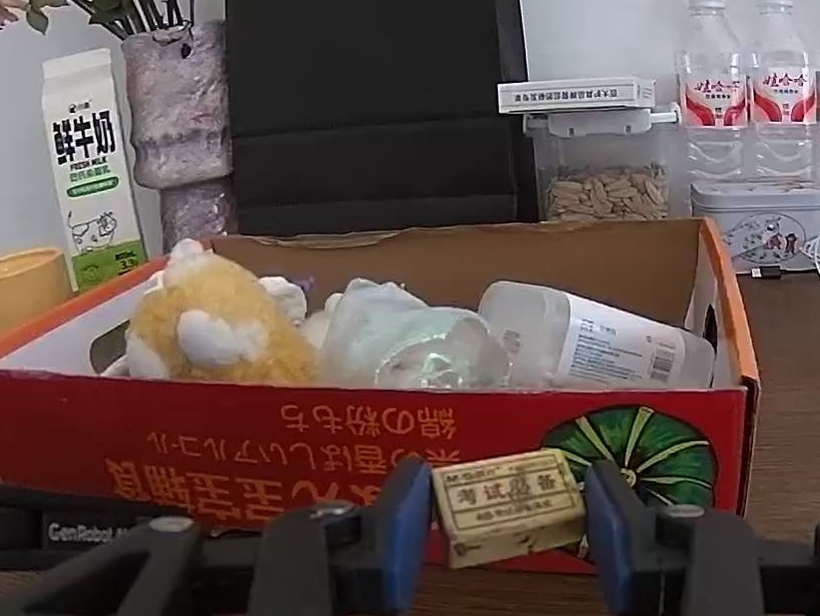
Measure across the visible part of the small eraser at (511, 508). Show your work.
Actual size ≈ 1.8 cm
Edge pixels: (502, 458), (520, 555)
Size in the image = √((520 − 502)² + (555 − 458)²) = 99 px
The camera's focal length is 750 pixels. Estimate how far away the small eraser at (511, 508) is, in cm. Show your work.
Distance = focal length × actual size / size in the image = 750 × 1.8 / 99 = 13.6 cm
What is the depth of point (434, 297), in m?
0.45
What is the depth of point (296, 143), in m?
0.60
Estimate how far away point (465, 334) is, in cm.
23.8
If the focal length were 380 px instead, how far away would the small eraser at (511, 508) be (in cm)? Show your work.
Distance = focal length × actual size / size in the image = 380 × 1.8 / 99 = 6.9 cm
